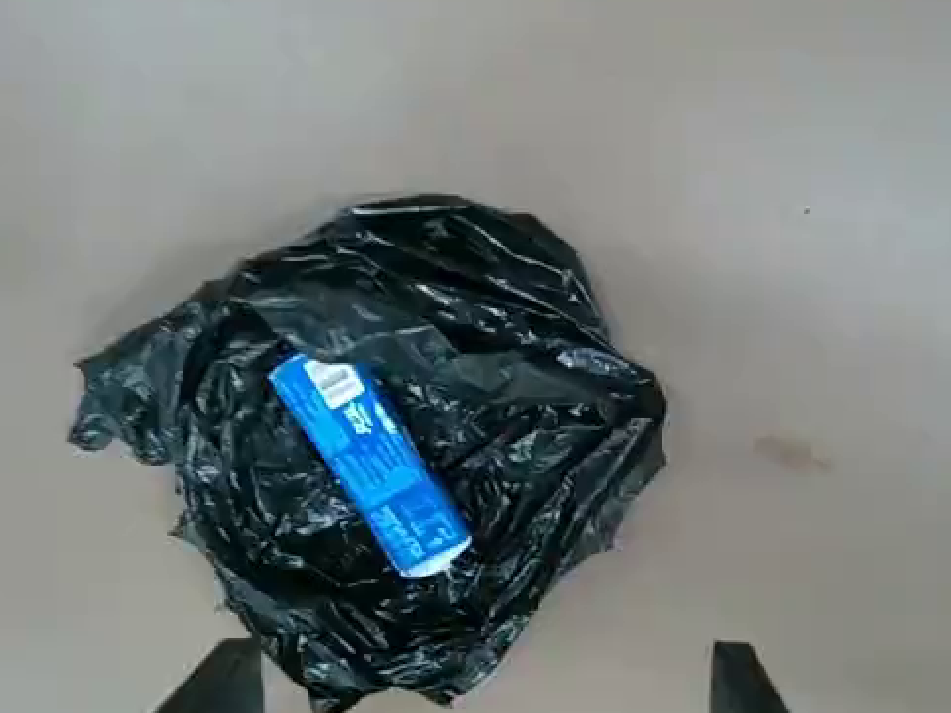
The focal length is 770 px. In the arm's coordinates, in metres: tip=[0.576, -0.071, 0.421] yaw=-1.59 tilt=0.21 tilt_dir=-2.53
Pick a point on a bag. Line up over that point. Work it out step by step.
Bag: pixel (492, 515)
Where the gripper would land: (463, 358)
Error right in the image ≈ 0.020 m
Error up in the image ≈ -0.164 m
Image right, in the arm's axes = (cos(yaw), sin(yaw)) = (cos(-1.59), sin(-1.59)) = (-0.019, -1.000)
Image up, in the arm's axes = (-sin(yaw), cos(yaw)) = (1.000, -0.019)
Move = error right × image right + error up × image up = 0.020 × (-0.019, -1.000) + (-0.164) × (1.000, -0.019) = (-0.164, -0.017) m
New position = tip + move = (0.576, -0.071) + (-0.164, -0.017) = (0.412, -0.088) m
Length of the move = √((-0.164)² + (-0.017)²) = 0.165 m
Already lined up (within 0.02 m)? 0.165 ≥ 0.02, so no
